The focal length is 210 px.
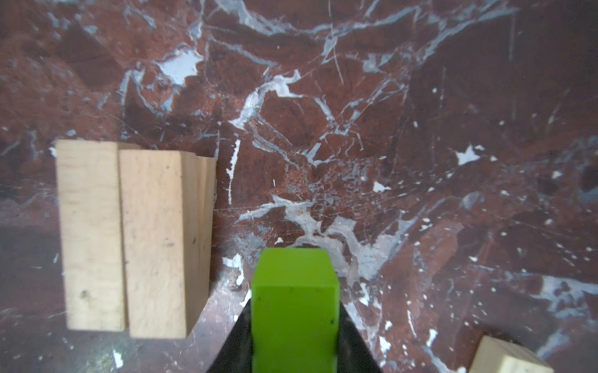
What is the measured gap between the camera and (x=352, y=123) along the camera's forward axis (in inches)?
4.39

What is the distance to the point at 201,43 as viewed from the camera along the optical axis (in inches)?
4.19

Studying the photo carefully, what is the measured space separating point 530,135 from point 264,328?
162 millimetres

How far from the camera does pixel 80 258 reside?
87 mm

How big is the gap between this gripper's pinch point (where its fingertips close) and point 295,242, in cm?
3.2

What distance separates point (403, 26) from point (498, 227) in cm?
11.6

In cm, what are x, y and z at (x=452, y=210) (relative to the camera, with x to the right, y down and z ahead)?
(9.0, 1.2, 11.7)

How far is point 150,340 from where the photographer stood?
122mm

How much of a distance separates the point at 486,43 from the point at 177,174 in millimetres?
162

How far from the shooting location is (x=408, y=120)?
0.112 m

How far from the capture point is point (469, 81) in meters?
0.110

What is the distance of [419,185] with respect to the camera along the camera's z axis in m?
0.115

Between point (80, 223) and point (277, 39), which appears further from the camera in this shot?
point (277, 39)

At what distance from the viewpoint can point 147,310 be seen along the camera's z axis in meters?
0.089

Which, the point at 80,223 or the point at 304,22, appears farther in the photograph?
the point at 304,22

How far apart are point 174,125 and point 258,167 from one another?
1.90 inches

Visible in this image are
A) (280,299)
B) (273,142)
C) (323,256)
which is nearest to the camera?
(280,299)

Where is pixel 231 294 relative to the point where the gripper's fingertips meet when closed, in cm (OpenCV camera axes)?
(-3.3, 0.6, 2.5)

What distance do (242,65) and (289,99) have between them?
0.095 ft

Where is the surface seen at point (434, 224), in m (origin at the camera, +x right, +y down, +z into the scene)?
(0.080, 0.019, 0.118)

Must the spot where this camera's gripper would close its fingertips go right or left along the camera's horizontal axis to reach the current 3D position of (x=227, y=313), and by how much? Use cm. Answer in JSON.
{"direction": "left", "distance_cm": 3.5}

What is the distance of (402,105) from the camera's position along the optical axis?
0.111 meters

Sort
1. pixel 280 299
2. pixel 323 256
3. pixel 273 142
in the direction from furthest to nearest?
pixel 273 142, pixel 323 256, pixel 280 299

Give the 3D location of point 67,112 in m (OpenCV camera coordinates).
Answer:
(-0.116, -0.037, 0.109)

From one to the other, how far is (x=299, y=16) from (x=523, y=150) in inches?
5.41

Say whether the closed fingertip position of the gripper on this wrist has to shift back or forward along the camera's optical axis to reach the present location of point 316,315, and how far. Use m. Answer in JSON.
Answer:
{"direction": "back", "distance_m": 0.024}

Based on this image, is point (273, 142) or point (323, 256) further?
point (273, 142)
